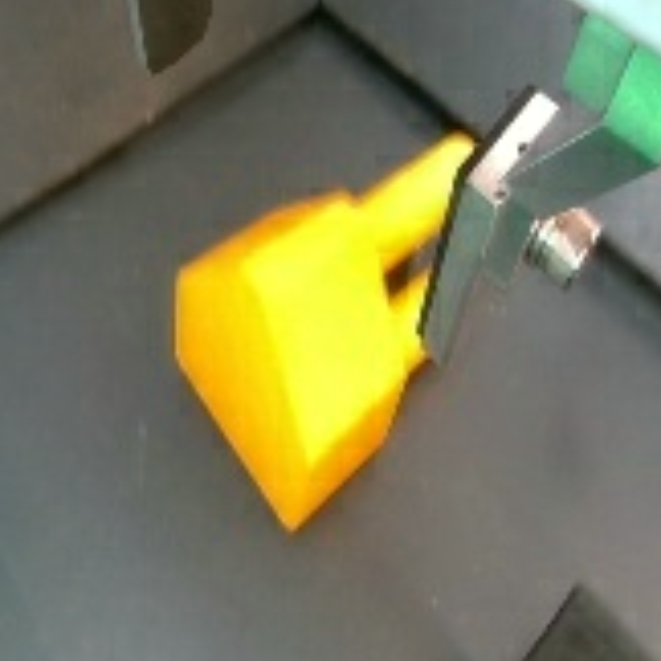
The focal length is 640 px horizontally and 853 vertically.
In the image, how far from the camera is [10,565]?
0.604 feet

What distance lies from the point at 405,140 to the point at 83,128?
0.141 metres

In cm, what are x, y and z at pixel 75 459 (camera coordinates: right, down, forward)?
(-8.3, 3.2, 20.2)

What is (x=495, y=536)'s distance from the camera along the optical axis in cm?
21.1

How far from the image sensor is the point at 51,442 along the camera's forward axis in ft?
0.665

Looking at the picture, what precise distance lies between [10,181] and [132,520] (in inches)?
4.44

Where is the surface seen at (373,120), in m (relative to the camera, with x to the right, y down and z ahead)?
(0.019, -0.073, 0.294)

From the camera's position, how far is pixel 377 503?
210 millimetres

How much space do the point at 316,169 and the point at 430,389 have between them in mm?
91

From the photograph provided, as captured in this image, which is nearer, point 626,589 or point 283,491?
point 283,491

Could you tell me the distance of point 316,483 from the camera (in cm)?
18.4

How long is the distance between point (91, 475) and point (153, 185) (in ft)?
0.329

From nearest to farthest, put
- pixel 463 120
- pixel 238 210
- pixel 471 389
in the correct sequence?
pixel 471 389 < pixel 238 210 < pixel 463 120

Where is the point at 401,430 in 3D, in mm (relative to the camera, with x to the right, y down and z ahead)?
(24, 25, 223)

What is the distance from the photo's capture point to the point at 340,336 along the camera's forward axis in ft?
0.586

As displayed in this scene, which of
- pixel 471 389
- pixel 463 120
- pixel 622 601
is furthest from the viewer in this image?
pixel 463 120

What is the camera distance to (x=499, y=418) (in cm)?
23.1

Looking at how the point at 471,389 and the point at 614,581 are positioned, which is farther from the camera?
the point at 471,389

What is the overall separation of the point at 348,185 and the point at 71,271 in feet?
0.385

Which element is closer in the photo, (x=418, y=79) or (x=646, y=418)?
(x=646, y=418)

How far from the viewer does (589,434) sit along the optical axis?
23.3 centimetres

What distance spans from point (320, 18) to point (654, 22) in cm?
29.0

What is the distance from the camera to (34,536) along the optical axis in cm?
18.9
